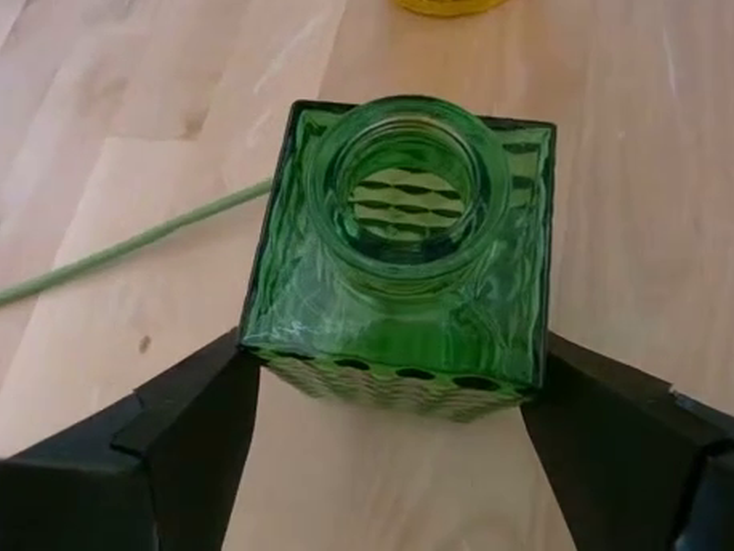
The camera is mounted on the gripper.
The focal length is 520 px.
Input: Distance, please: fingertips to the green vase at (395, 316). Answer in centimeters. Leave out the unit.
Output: 3
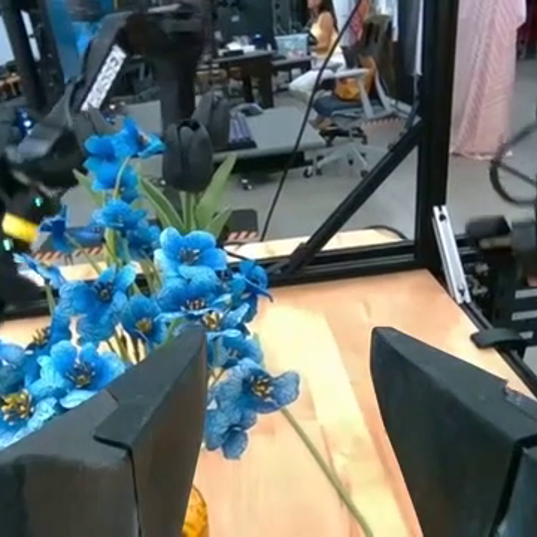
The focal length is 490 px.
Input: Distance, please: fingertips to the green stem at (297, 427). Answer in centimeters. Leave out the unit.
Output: 42
